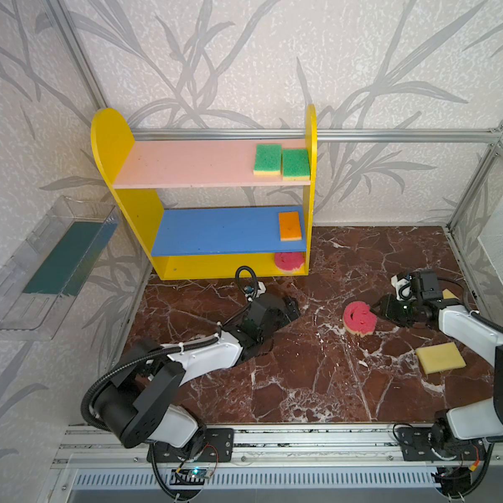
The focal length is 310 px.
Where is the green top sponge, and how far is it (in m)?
(267, 162), 0.790 m
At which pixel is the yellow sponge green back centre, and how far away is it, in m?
(296, 163), 0.787 m
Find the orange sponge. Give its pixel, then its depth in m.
(289, 221), 1.031 m
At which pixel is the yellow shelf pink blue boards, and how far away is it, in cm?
(181, 244), 98.0 cm
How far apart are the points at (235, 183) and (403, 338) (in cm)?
66.8
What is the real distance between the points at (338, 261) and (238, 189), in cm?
45.7
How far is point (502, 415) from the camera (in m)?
0.474
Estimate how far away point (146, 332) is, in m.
0.951
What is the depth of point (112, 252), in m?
0.980
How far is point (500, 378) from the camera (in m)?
0.473
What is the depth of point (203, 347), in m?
0.552
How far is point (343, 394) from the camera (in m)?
0.832
